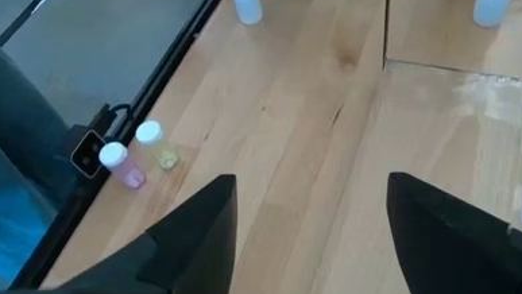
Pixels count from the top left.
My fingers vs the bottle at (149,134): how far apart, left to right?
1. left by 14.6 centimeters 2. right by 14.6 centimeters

1

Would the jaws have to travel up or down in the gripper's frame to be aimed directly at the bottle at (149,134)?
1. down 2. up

1

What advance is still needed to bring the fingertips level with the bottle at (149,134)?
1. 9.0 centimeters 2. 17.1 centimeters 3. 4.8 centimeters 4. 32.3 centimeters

4

